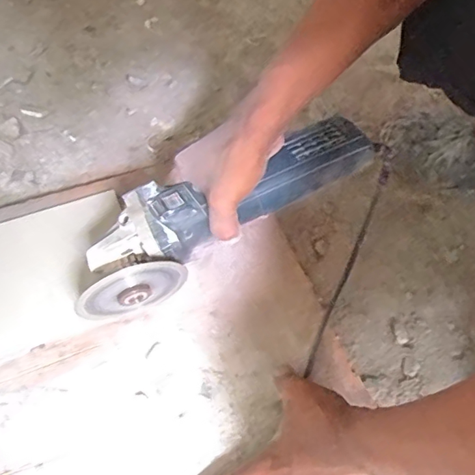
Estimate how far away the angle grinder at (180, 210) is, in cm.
46.6
